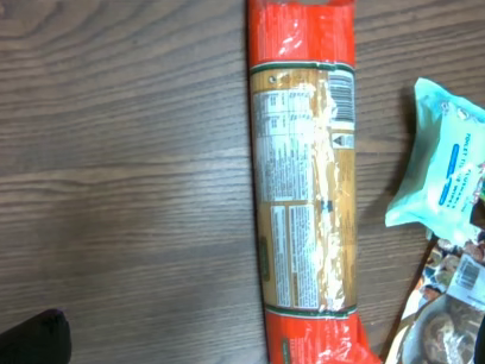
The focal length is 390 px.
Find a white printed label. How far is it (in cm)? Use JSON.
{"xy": [478, 289], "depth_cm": 32.4}
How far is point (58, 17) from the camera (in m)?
0.278
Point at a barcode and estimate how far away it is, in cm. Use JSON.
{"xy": [341, 80], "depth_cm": 28.8}
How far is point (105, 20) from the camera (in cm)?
28.4
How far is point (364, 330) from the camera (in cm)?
33.5
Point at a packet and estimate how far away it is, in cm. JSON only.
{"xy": [434, 201], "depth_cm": 29.2}
